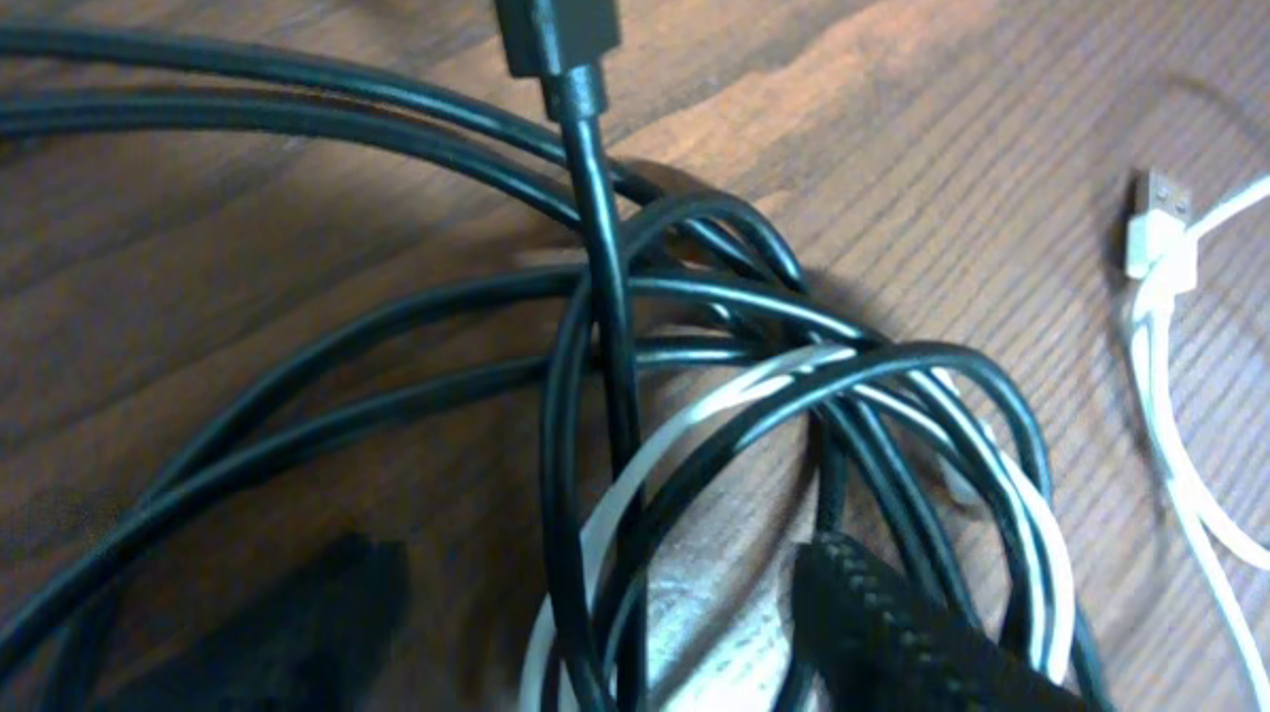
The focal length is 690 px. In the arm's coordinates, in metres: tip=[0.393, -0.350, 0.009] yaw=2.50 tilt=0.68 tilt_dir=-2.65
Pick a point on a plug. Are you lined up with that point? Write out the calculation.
Plug: at (1154, 242)
Going straight down, the gripper lands at: (589, 575)
Gap right in the picture: about 0.142 m
Gap up in the picture: about 0.065 m
Picture right, in the arm's axes = (cos(yaw), sin(yaw)) = (cos(2.50), sin(2.50)) = (-0.801, 0.598)
Picture up, in the arm's axes = (-sin(yaw), cos(yaw)) = (-0.598, -0.801)
Move = gap right * picture right + gap up * picture up = 0.142 * (-0.801, 0.598) + 0.065 * (-0.598, -0.801) = (-0.153, 0.033) m
Goal = tip + move = (0.393, -0.350) + (-0.153, 0.033) = (0.240, -0.317) m
Length of the move = sqrt((-0.153)^2 + 0.033^2) = 0.157 m
Lined up (within 0.02 m)? 0.157 >= 0.02, so no
